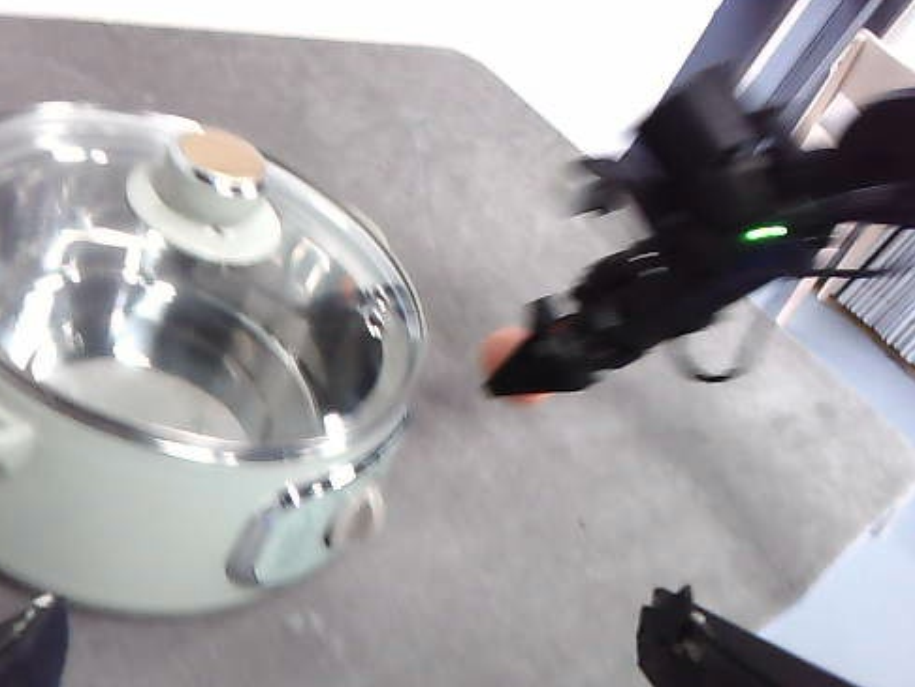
If I rotate the picture 90 degrees clockwise, is the gripper below or above the lid?
[1] above [2] below
Answer: [2]
Would you agree or disagree with calling it a mistake to say the lid is left of the gripper from the camera's view?
[1] agree [2] disagree
Answer: [2]
Which way should the camera pan to push the pot at (149, 352) further from the centre of the view, right or left?
[1] left [2] right
Answer: [2]
